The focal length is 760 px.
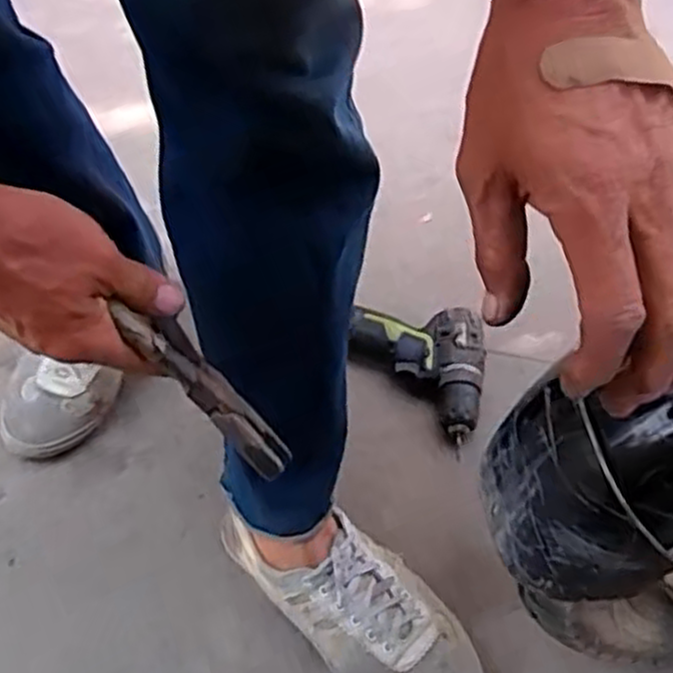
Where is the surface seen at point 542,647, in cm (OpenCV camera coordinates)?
(17.1, 25.7, 62.2)

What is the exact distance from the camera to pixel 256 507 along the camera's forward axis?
581 millimetres

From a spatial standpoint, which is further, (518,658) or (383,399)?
(383,399)

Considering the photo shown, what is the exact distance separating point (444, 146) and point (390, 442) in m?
0.478

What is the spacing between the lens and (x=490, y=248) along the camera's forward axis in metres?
0.304

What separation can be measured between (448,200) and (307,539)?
0.578m

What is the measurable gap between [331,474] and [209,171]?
0.249m

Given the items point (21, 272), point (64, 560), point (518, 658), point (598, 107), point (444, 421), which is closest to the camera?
point (598, 107)

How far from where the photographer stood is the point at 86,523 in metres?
0.699

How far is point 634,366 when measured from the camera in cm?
29.3

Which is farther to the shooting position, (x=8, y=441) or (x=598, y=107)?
(x=8, y=441)

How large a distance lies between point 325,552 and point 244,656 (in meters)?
0.116

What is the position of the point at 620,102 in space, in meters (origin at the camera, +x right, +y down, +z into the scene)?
(0.102, -0.084, 0.266)

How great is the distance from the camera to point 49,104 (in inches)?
21.87

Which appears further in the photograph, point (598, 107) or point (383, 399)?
point (383, 399)

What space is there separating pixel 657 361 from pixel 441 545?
0.451 metres

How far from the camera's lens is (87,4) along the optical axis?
1.609 meters

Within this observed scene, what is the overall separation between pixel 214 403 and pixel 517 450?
0.545ft

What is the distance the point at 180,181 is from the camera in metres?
0.486

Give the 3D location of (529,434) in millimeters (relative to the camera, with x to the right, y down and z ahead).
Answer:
(103, 52, 397)

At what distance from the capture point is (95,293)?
381 mm

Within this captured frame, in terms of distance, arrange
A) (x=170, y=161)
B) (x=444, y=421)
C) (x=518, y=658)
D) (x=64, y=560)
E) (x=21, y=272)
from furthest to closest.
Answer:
(x=444, y=421)
(x=64, y=560)
(x=518, y=658)
(x=170, y=161)
(x=21, y=272)

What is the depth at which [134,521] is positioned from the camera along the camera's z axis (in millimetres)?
698
